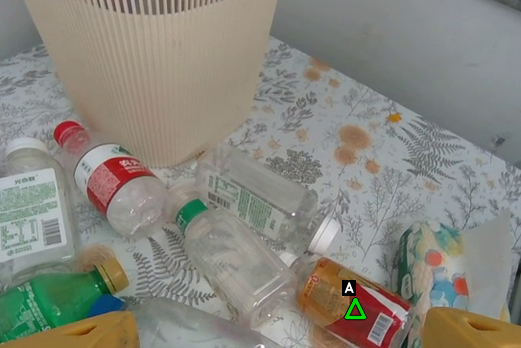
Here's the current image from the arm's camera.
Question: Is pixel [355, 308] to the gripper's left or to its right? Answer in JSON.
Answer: {"estimate": "right"}

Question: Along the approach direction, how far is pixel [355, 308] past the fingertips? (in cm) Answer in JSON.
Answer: {"estimate_cm": 17.5}

